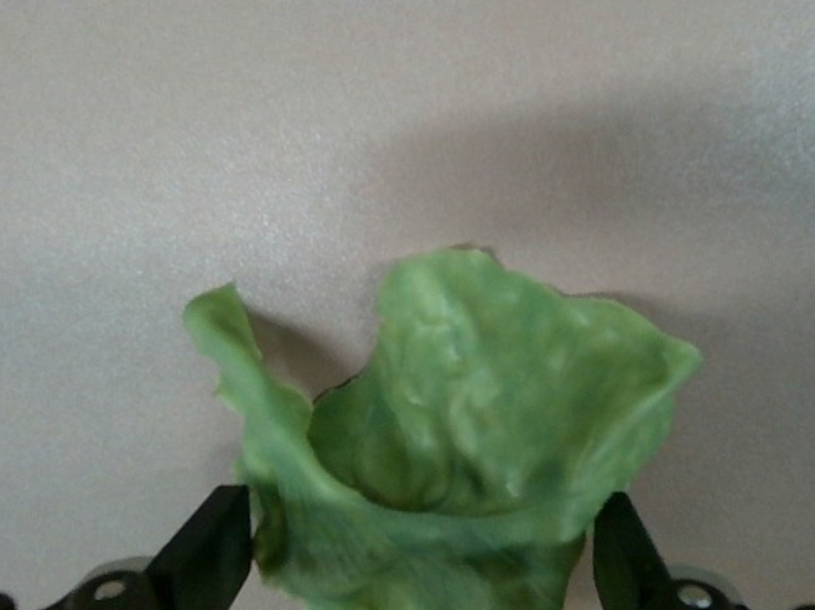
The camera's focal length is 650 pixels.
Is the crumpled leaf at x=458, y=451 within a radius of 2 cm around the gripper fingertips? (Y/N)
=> N
